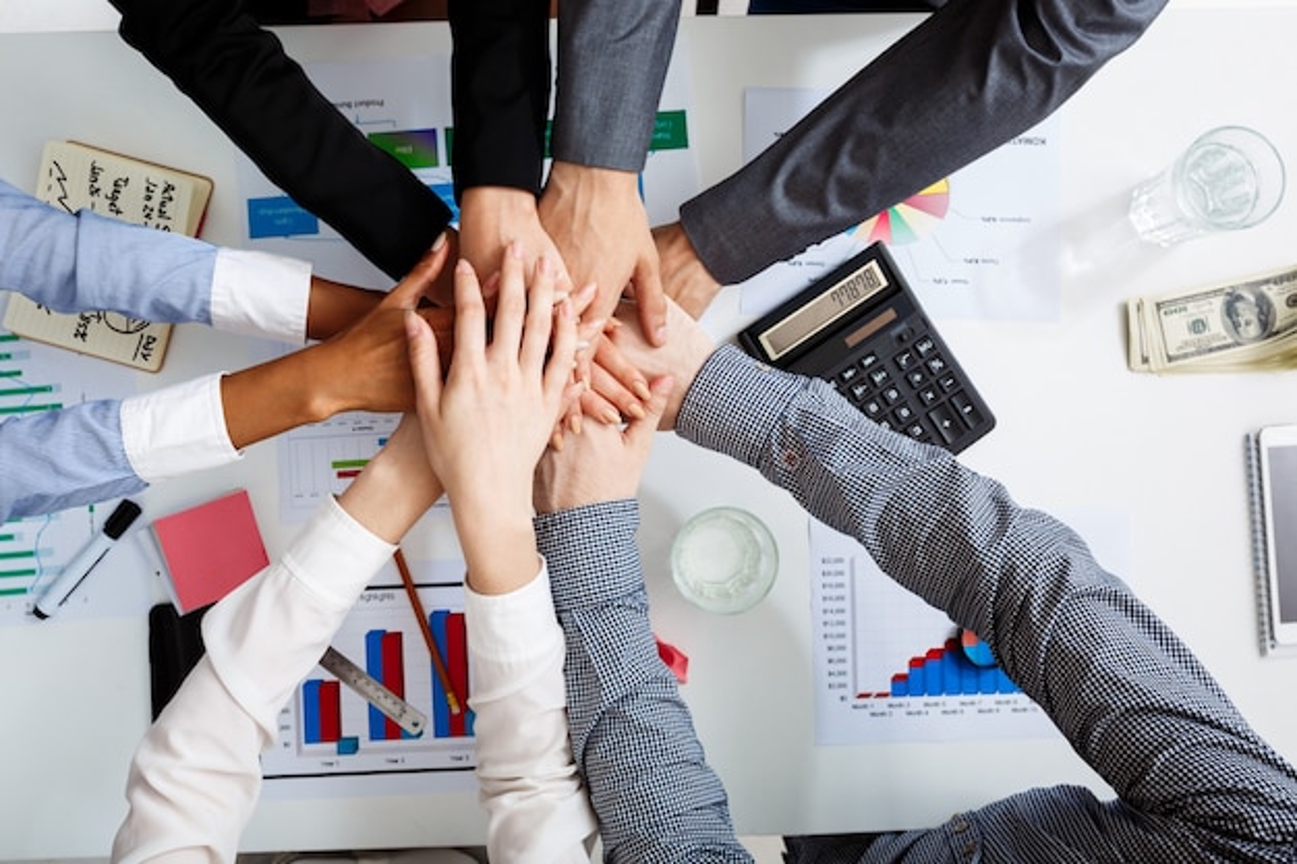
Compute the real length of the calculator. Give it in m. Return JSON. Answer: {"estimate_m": 0.21}
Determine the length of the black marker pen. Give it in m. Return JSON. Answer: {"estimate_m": 0.13}
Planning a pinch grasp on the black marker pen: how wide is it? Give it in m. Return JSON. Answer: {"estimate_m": 0.02}
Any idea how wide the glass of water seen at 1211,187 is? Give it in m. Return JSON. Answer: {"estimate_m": 0.08}
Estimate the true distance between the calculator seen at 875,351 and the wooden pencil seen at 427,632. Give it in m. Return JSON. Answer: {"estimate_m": 0.46}
